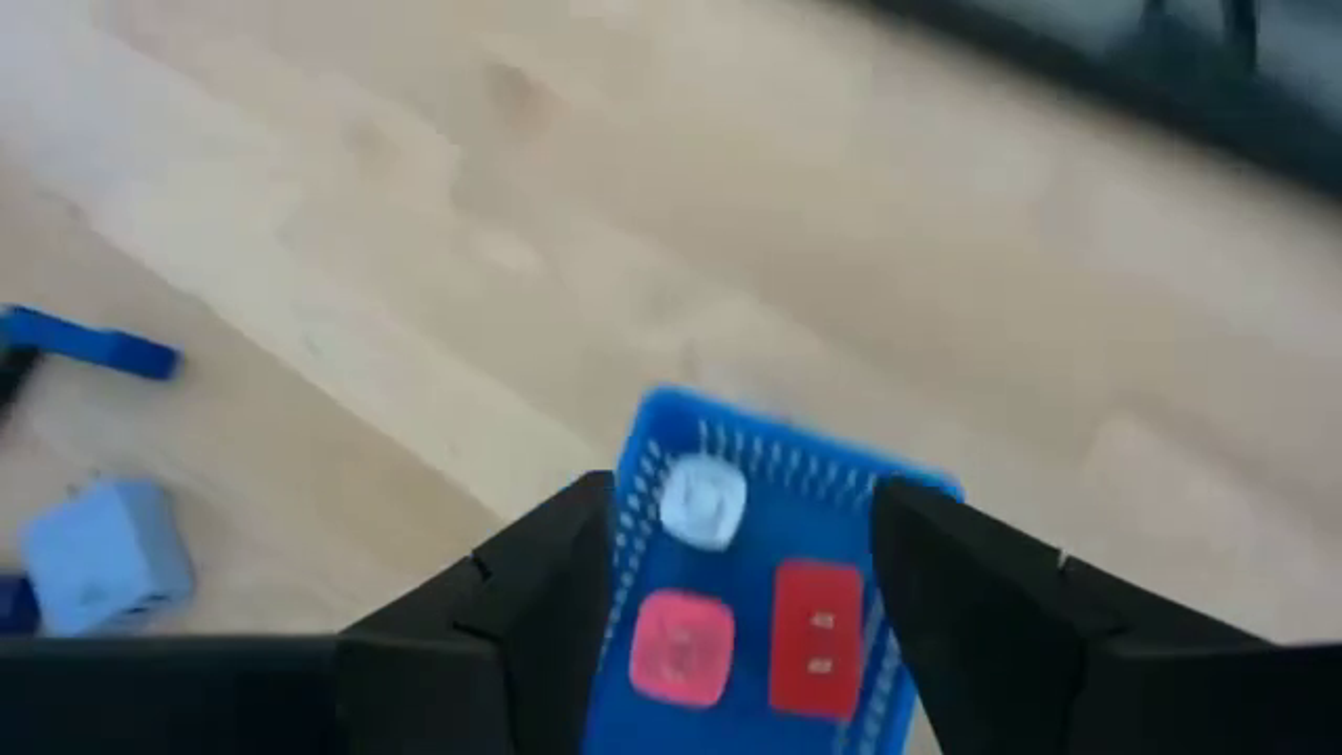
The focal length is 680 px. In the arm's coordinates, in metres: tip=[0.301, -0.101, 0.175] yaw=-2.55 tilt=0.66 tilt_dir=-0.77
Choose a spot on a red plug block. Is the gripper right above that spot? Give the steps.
Red plug block: at (818, 588)
Going straight down, the gripper lands at: (768, 542)
Offset right in the picture ~ 0.017 m
Offset up in the picture ~ -0.016 m
Picture right, in the arm's axes = (cos(yaw), sin(yaw)) = (cos(-2.55), sin(-2.55)) = (-0.830, -0.558)
Picture up, in the arm's axes = (-sin(yaw), cos(yaw)) = (0.558, -0.830)
Move = offset right * picture right + offset up * picture up = 0.017 * (-0.830, -0.558) + (-0.016) * (0.558, -0.830) = (-0.023, 0.004) m
Goal = tip + move = (0.301, -0.101) + (-0.023, 0.004) = (0.278, -0.097) m
Length of the move = sqrt((-0.023)**2 + 0.004**2) = 0.023 m
Lined up (within 0.02 m)? 0.023 >= 0.02, so no
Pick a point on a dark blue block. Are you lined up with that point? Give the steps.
Dark blue block: at (114, 349)
Going straight down, the gripper lands at: (768, 542)
Offset right in the picture ~ -0.284 m
Offset up in the picture ~ 0.083 m
Picture right, in the arm's axes = (cos(yaw), sin(yaw)) = (cos(-2.55), sin(-2.55)) = (-0.830, -0.558)
Picture up, in the arm's axes = (-sin(yaw), cos(yaw)) = (0.558, -0.830)
Move = offset right * picture right + offset up * picture up = -0.284 * (-0.830, -0.558) + 0.083 * (0.558, -0.830) = (0.282, 0.090) m
Goal = tip + move = (0.301, -0.101) + (0.282, 0.090) = (0.583, -0.011) m
Length of the move = sqrt(0.282**2 + 0.090**2) = 0.296 m
Lined up (within 0.02 m)? 0.296 >= 0.02, so no
